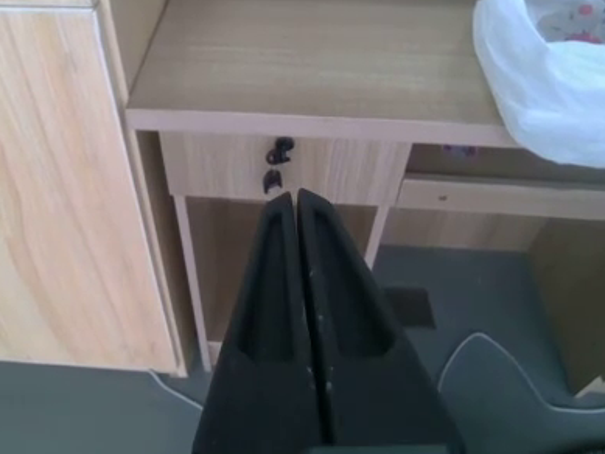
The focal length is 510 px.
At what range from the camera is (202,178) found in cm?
57.0

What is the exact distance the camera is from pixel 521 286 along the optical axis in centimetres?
114.4

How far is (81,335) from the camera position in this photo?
30.65 inches

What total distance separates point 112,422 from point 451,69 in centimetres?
75.9

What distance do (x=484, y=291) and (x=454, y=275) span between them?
6.4cm

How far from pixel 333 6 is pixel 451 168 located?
0.244m

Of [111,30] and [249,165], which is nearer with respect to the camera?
[111,30]

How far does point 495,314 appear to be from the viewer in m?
1.097

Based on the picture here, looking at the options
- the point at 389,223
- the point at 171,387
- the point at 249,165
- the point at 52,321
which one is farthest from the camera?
the point at 389,223

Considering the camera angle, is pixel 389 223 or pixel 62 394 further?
pixel 389 223

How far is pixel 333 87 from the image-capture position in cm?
53.9

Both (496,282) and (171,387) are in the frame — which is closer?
(171,387)

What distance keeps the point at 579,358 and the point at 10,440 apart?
1014 millimetres

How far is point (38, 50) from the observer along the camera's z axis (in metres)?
0.437

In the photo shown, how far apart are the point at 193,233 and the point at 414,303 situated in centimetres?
57.3

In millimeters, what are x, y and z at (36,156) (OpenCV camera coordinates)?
(-283, -74, 522)

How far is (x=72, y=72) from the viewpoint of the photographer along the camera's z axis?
0.455 meters

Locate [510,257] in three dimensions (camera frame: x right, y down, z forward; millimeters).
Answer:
(447, 69, 1189)

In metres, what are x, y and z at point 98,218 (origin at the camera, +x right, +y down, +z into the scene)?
(-0.243, -0.009, 0.592)

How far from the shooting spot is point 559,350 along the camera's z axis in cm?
105.5

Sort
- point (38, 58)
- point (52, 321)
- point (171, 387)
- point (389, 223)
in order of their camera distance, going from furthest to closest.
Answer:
point (389, 223)
point (171, 387)
point (52, 321)
point (38, 58)

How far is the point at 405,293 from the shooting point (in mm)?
1101

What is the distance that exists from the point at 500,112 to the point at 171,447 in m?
0.717
